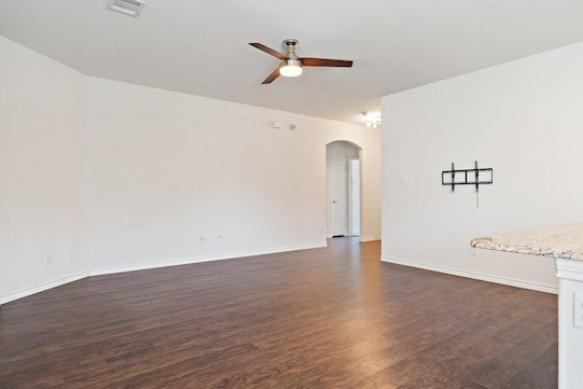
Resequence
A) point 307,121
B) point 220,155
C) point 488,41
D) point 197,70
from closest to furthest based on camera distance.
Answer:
1. point 488,41
2. point 197,70
3. point 220,155
4. point 307,121

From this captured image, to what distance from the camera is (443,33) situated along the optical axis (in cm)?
353

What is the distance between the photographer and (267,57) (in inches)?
162

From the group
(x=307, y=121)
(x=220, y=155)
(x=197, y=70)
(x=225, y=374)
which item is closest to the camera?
(x=225, y=374)

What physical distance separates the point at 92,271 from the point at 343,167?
21.8 feet

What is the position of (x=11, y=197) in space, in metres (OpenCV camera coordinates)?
(-2.95, 0.04, 3.84)

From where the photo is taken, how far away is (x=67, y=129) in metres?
4.57

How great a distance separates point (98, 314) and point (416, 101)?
4.78m

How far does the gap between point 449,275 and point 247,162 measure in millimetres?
3733

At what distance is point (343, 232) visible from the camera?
969 cm

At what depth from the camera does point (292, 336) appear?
107 inches

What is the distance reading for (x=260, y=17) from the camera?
3.21 metres

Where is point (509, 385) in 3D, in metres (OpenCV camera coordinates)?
(1.23, 1.08, 1.99)

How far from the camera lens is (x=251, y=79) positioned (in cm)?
494

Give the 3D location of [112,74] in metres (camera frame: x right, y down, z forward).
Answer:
(-2.37, -1.59, 4.82)

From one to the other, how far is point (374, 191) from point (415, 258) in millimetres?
3325

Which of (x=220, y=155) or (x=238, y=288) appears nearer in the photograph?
(x=238, y=288)

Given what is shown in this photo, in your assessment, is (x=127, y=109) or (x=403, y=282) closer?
(x=403, y=282)

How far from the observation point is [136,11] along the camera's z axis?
3.14m

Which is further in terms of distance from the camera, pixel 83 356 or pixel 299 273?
pixel 299 273

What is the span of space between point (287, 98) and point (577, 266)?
16.9ft

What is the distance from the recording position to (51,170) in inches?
170

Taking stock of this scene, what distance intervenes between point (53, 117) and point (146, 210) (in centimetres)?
166
